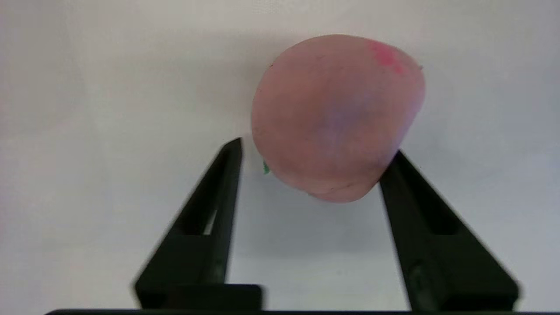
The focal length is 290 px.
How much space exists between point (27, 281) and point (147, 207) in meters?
0.098

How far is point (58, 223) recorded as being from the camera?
166mm

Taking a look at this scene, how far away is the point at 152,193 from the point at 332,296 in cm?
13.5

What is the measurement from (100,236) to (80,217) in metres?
0.017

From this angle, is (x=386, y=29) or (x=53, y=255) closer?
(x=386, y=29)

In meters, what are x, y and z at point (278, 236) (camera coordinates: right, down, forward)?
(0.015, 0.042, 0.173)

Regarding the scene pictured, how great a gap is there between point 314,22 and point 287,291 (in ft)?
0.533

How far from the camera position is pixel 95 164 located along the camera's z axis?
159mm

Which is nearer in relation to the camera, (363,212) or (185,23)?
(185,23)

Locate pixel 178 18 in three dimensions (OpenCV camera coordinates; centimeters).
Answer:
(-4.0, -7.8, 14.4)

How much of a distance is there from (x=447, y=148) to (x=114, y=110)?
198mm

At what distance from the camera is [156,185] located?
16.4cm

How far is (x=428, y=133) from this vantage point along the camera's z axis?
16.4 cm

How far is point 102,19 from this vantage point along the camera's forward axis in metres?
0.143

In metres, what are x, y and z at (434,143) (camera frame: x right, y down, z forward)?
(0.109, -0.015, 0.165)

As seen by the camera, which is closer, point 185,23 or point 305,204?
point 185,23

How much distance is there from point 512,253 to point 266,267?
6.81 inches

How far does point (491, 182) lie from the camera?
17.3 centimetres

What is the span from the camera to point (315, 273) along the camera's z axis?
181 mm

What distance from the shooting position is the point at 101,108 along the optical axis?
15.3cm

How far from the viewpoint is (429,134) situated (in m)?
0.164
